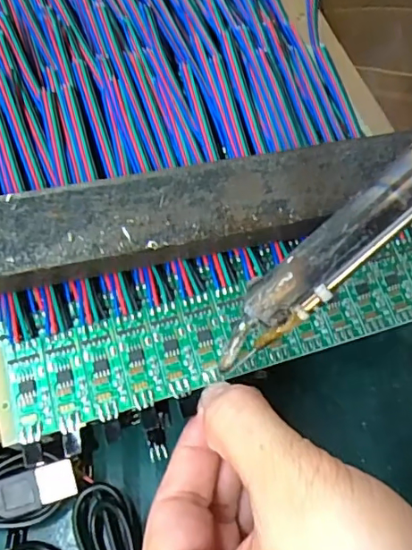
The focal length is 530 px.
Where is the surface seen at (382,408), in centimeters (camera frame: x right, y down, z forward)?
(7.0, 5.3, 20.4)

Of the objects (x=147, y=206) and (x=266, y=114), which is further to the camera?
(x=266, y=114)

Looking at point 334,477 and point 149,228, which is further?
point 149,228

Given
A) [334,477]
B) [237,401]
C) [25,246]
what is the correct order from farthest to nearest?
1. [25,246]
2. [237,401]
3. [334,477]

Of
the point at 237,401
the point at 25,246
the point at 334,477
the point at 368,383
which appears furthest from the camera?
the point at 368,383

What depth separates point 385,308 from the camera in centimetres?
19.0

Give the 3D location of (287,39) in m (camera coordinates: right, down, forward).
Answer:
(0.037, -0.107, 0.238)

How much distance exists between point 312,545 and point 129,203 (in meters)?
0.123

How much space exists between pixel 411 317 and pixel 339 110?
10.1cm

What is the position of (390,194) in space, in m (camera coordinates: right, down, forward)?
(0.052, -0.023, 0.146)

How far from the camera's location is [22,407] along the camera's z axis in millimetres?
176

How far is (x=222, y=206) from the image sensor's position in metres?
0.190

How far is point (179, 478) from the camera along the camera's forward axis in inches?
6.31

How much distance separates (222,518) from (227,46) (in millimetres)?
188

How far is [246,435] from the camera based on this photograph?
14.0 centimetres

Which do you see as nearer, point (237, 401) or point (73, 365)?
point (237, 401)

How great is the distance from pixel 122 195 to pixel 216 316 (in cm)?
5.4

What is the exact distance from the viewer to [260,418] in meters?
0.144

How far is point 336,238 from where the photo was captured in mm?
149

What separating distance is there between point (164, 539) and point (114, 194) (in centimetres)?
11.2

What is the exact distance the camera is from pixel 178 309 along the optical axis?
19.2 cm

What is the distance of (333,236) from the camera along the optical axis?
5.89 inches
